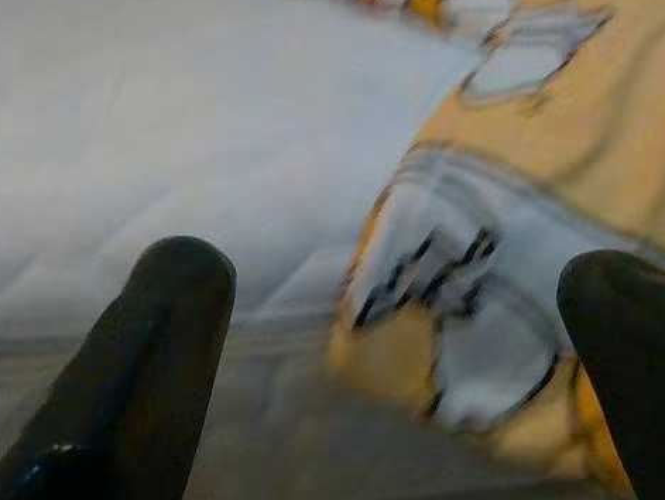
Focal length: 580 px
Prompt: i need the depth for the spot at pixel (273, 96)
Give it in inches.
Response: ~20.7 inches

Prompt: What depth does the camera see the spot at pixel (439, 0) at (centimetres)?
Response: ~62.4 centimetres

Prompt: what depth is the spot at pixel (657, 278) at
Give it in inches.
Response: ~3.2 inches

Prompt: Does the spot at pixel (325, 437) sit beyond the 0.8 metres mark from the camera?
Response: No

